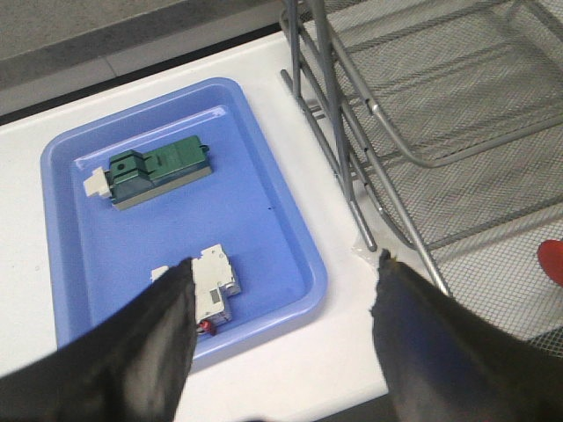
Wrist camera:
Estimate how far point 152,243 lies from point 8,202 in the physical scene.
approximately 211 mm
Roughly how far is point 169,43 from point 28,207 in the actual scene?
approximately 279 mm
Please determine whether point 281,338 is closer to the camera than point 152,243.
yes
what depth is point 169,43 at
approximately 595 mm
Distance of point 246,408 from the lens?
approximately 386 mm
